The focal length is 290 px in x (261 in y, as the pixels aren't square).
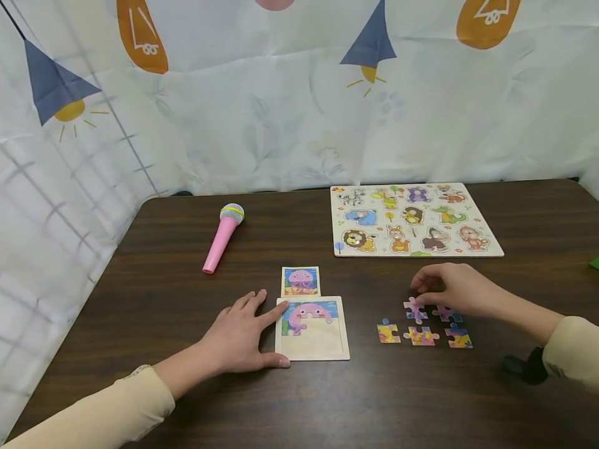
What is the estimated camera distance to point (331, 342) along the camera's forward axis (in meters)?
0.441

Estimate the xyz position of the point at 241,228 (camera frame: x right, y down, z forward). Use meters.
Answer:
(-0.126, 0.009, 0.623)

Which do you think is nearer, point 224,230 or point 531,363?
point 531,363

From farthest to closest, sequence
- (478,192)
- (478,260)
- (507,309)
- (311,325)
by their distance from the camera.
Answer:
(478,192)
(478,260)
(311,325)
(507,309)

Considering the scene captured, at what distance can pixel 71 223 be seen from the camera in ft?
1.567

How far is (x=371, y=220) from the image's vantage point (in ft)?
2.041

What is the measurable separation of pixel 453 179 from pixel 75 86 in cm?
80.4

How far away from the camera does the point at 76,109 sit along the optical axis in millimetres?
495

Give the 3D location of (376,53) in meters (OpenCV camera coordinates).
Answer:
(0.120, -0.302, 0.467)

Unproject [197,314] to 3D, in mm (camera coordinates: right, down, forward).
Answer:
(-172, 167, 475)

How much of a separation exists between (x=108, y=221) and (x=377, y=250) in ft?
1.840

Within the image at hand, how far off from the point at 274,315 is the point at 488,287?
298mm

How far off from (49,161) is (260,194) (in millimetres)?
418

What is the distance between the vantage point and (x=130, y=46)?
1.565ft

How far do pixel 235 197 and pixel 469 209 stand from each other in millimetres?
523

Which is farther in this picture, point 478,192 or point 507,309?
point 478,192

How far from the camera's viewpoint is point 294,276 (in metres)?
0.533

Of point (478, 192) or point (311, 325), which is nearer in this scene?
point (311, 325)

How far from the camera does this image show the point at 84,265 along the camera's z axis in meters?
0.505

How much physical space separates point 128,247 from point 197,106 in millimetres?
359

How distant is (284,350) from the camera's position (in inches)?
17.10

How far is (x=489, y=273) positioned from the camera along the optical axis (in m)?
0.523

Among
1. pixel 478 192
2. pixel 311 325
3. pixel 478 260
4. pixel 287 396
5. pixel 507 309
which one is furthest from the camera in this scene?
pixel 478 192
